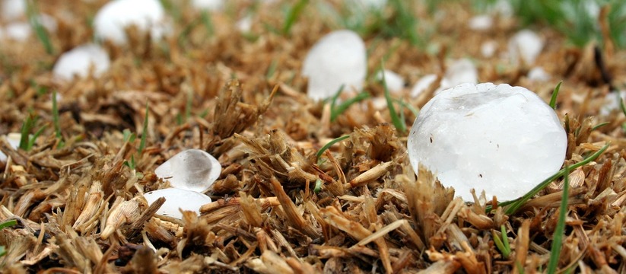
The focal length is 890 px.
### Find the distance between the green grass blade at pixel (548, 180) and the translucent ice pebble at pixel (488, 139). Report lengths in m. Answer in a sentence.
The real-world distance between the green grass blade at pixel (548, 180) and the translucent ice pebble at pixel (488, 139) is approximately 0.014m.

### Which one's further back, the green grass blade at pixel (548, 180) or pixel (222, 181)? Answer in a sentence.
Comparing pixel (222, 181) and the green grass blade at pixel (548, 180), the more distant object is pixel (222, 181).

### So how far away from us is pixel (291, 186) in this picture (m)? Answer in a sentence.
Pixel (291, 186) has a depth from the camera of 0.191m.

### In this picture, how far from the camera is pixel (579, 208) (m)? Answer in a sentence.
In camera coordinates, pixel (579, 208) has a depth of 0.178m.

